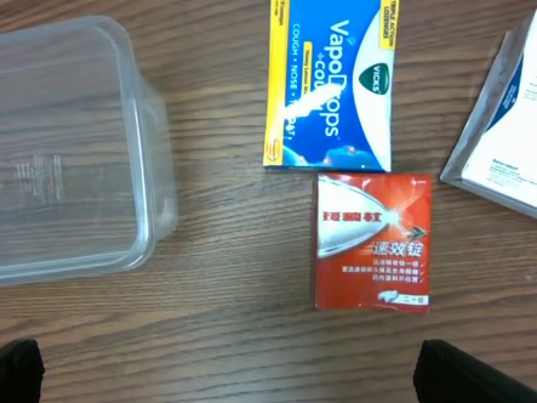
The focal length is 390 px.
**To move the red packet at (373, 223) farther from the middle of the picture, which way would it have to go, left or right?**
Right.

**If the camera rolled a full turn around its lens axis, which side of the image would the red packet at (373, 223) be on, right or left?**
Right.

